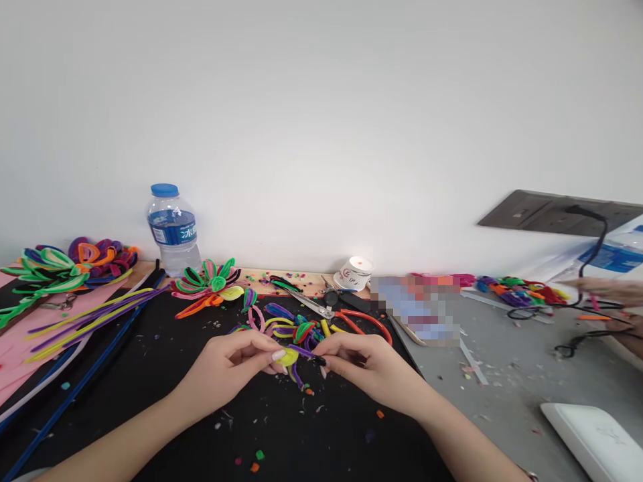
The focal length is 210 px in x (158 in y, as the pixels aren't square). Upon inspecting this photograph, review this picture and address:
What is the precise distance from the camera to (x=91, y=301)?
282 mm

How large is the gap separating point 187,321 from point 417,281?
468 millimetres

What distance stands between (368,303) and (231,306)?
251 millimetres

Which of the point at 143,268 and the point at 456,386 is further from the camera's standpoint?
the point at 143,268

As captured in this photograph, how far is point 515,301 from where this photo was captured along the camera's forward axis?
19.47 inches

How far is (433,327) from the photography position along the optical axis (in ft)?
1.306

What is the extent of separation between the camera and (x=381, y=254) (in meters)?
0.555

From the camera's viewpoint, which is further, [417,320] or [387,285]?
[387,285]

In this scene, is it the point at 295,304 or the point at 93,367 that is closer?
the point at 93,367

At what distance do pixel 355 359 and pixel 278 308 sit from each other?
14.5 cm

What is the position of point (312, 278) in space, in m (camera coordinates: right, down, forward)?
(-0.022, 0.108, 0.457)

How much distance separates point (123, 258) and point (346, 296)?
421 mm

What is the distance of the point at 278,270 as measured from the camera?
0.454 m

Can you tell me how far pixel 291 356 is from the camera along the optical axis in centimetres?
23.2

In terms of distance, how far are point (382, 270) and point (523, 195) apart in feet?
0.952

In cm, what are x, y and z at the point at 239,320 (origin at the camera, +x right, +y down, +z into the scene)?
(-13.1, 17.0, 32.0)

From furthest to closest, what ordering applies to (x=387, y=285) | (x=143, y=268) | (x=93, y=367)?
(x=387, y=285) → (x=143, y=268) → (x=93, y=367)

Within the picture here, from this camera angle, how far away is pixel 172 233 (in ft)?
0.909

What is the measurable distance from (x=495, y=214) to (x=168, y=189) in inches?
20.18

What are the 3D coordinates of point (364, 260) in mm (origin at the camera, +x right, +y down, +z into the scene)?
(81, 53, 440)

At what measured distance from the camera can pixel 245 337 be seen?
213 mm

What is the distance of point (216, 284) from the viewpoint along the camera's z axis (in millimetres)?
295

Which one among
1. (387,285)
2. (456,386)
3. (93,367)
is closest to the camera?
(93,367)
